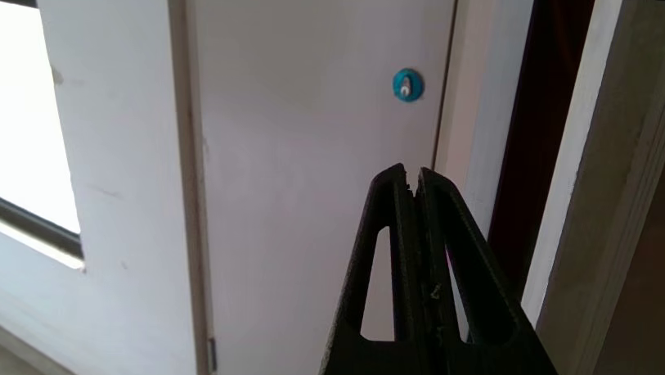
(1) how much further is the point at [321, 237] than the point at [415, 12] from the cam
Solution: approx. 255 millimetres
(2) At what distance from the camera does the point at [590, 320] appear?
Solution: approx. 220 millimetres
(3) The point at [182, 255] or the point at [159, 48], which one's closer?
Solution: the point at [159, 48]
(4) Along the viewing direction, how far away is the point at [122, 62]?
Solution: approx. 1125 millimetres
